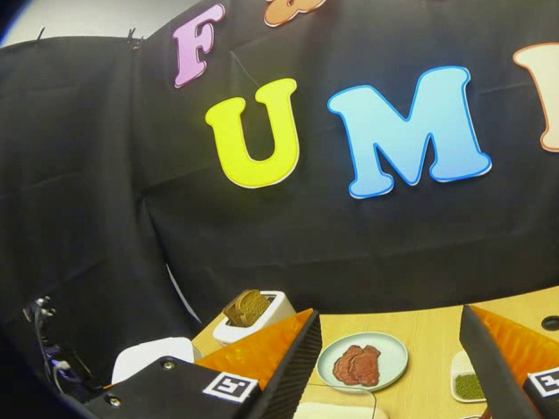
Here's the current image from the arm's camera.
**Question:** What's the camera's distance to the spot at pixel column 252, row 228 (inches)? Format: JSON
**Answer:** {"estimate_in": 33}

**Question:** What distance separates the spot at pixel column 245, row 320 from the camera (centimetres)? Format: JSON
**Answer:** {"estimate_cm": 57}

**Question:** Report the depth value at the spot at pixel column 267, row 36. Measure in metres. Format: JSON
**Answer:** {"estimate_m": 0.69}

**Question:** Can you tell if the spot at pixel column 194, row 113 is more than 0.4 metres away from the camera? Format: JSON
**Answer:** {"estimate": true}

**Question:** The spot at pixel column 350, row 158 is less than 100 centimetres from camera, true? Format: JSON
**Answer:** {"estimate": true}

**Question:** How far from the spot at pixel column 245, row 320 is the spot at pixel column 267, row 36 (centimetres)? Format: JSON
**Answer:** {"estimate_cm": 82}

